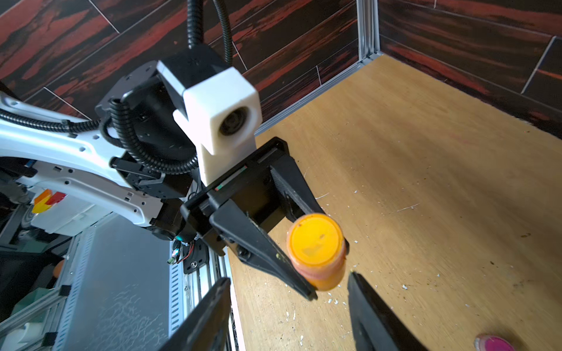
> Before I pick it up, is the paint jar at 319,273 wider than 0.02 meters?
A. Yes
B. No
A.
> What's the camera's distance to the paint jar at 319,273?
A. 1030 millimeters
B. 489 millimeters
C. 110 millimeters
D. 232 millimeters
C.
